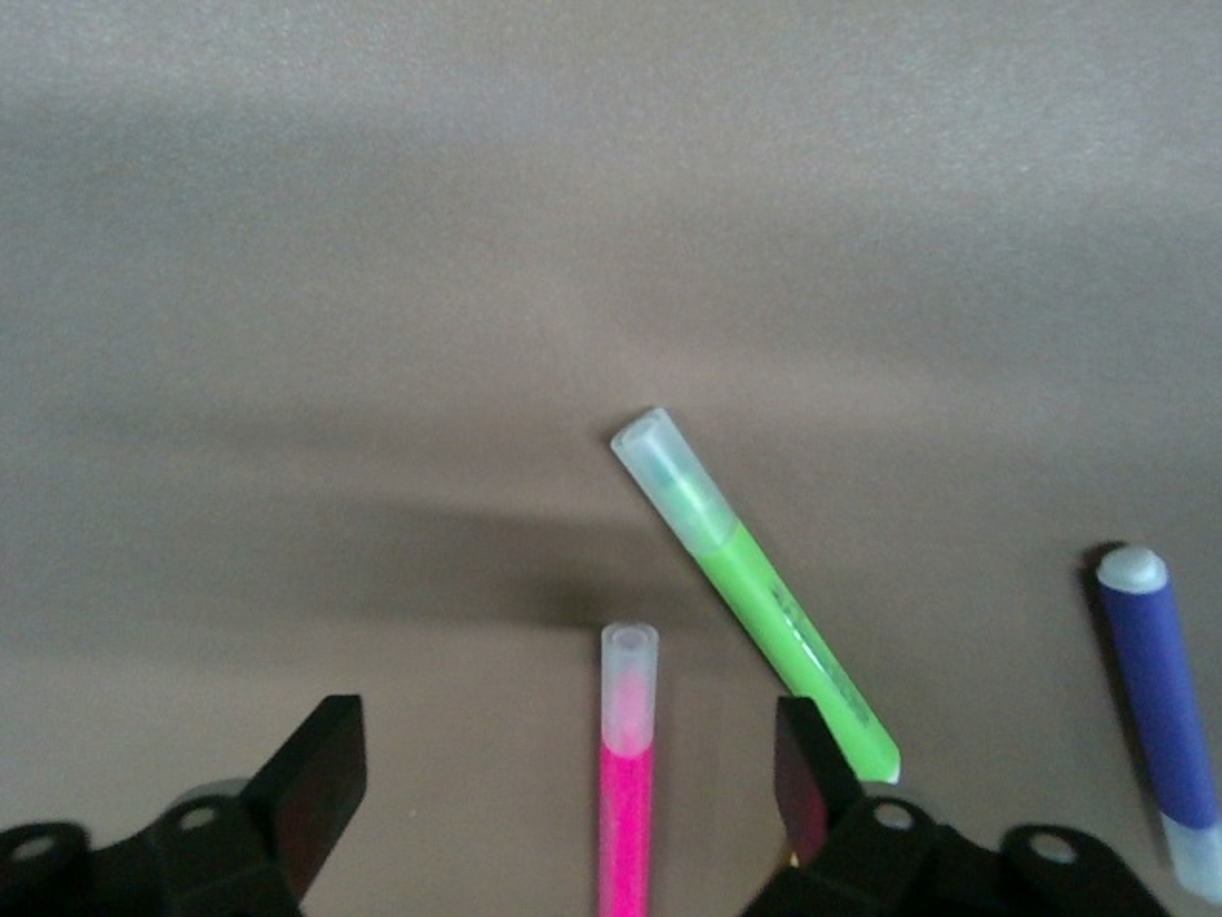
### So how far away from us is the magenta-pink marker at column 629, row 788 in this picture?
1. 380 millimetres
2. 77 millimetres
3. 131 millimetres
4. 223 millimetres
4

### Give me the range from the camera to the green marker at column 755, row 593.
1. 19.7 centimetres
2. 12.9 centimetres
1

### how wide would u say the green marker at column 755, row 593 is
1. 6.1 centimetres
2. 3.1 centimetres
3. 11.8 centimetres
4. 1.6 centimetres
4

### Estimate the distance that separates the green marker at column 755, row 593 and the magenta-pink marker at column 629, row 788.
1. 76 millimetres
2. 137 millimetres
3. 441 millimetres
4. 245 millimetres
1

